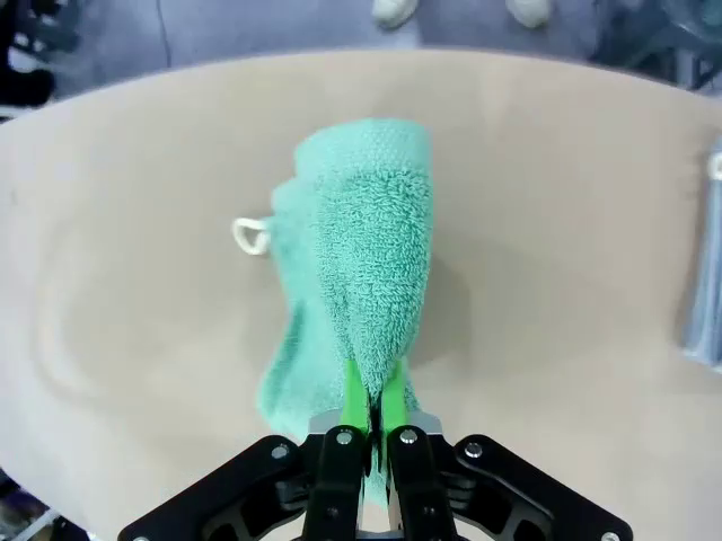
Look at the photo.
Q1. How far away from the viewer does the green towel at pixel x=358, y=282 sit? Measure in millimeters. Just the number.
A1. 139

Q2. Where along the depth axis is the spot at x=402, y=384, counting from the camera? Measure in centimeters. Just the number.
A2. 12.9

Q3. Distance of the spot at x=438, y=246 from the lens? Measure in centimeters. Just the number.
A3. 27.2

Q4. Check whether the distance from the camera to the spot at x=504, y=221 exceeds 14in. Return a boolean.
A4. False

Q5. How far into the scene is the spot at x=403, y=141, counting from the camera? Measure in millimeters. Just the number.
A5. 159

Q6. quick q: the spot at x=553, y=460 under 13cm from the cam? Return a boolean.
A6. False

